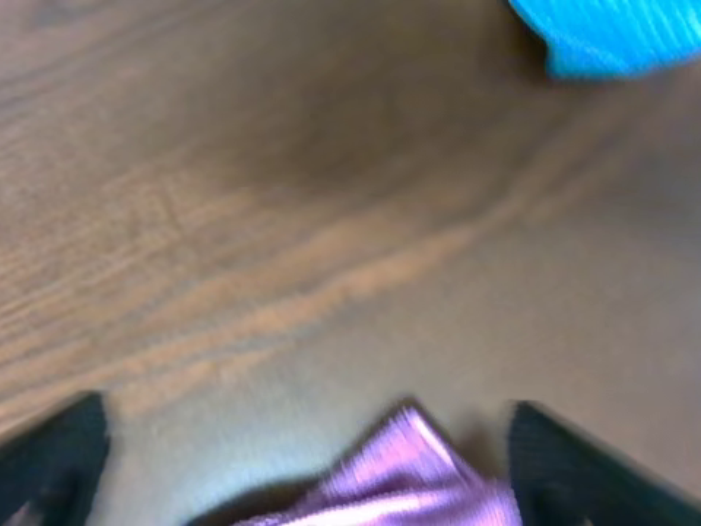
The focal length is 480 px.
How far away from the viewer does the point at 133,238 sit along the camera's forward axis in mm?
254

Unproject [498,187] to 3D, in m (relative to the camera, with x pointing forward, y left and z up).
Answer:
(0.262, -0.079, 0.040)

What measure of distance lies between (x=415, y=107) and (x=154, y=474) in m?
0.242

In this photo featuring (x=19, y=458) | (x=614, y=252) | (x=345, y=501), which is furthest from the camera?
(x=614, y=252)

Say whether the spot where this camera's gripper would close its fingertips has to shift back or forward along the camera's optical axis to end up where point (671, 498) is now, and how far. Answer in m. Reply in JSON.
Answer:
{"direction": "back", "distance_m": 0.031}

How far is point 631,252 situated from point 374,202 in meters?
0.135

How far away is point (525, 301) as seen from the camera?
0.254 metres

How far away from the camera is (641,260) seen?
258mm

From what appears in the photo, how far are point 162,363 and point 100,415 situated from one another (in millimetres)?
166

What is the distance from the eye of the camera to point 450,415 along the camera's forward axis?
0.245m

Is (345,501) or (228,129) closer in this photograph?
(345,501)

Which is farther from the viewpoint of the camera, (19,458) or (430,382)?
(430,382)

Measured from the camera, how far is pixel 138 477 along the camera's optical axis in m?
0.237

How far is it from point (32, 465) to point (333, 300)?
0.191m

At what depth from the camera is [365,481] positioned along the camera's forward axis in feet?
0.766

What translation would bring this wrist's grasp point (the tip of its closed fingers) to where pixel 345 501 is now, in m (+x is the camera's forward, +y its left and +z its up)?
(0.135, -0.007, -0.081)

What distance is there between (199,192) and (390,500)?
0.610ft

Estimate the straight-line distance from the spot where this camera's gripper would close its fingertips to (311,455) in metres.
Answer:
0.160

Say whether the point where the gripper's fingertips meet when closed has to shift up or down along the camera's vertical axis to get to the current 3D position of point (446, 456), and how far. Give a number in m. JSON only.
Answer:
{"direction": "down", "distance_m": 0.059}

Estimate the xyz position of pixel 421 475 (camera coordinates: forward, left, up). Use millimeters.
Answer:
(233, -34, -103)

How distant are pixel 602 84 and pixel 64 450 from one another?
0.299 metres

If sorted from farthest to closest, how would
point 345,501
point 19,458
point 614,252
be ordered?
point 614,252, point 345,501, point 19,458

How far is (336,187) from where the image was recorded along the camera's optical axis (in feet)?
0.855

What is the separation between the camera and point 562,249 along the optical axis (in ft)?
0.847

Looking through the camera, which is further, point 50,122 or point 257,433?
point 50,122

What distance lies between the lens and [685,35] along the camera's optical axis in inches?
10.64

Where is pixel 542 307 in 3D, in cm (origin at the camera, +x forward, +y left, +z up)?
(25.4, -9.8, -2.3)
